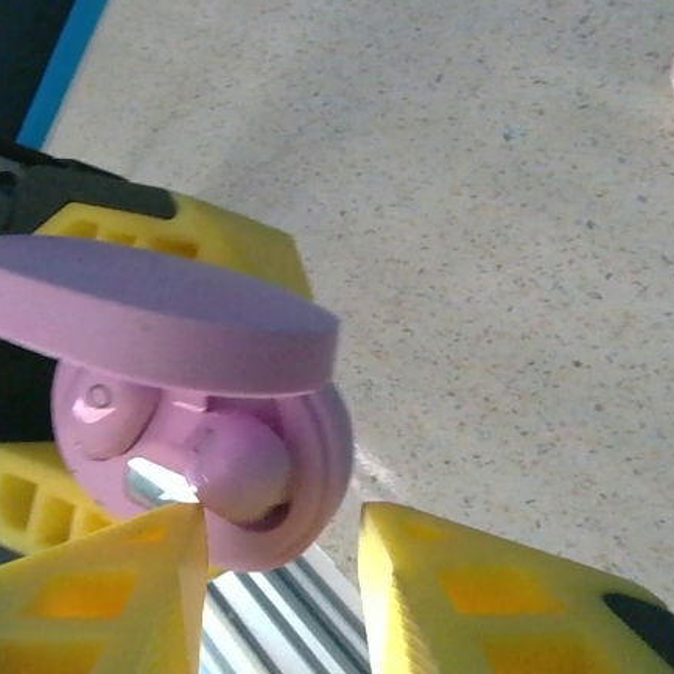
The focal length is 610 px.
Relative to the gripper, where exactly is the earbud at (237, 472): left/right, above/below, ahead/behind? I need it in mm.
7 mm left / 8 mm up / 4 mm forward
